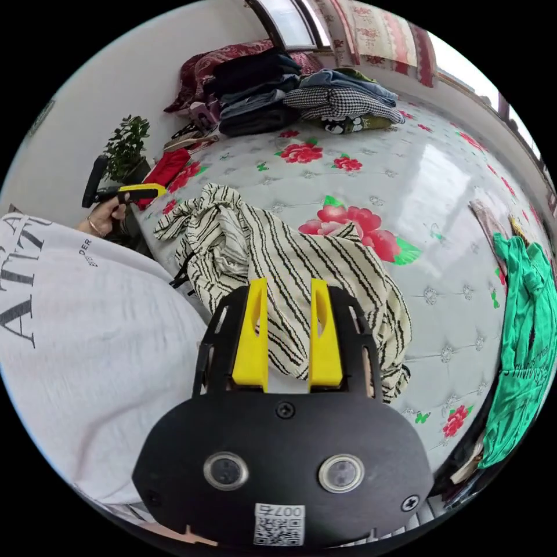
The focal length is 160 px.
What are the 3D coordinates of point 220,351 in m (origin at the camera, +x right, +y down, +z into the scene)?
(-0.027, 0.031, 0.069)

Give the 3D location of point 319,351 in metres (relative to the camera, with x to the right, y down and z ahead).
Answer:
(0.018, 0.030, 0.068)

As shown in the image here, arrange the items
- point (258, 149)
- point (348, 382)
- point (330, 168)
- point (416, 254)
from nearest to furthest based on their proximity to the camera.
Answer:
point (348, 382) < point (416, 254) < point (330, 168) < point (258, 149)

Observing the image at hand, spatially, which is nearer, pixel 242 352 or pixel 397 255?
pixel 242 352

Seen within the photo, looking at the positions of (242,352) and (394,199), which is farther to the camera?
(394,199)

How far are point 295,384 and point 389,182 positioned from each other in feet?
1.75

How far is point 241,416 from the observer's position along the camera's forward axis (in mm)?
42

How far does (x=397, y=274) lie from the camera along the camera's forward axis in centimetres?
27.5

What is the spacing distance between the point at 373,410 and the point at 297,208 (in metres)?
0.40

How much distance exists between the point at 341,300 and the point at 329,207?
324 mm

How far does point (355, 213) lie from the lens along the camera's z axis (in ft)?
1.07

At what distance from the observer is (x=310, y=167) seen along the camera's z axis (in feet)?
1.34

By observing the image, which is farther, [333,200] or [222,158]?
[222,158]

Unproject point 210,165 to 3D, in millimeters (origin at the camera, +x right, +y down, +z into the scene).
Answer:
(-318, -550, 596)

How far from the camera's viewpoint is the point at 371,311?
213 millimetres

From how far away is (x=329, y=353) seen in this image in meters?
0.07

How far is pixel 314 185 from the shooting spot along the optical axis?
0.38 metres

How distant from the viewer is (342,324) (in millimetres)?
79

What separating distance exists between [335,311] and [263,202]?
0.40 m

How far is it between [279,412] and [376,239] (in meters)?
0.35

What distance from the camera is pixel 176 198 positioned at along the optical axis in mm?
578

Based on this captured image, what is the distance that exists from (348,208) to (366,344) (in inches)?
13.98

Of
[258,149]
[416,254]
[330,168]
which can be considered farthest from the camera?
[258,149]
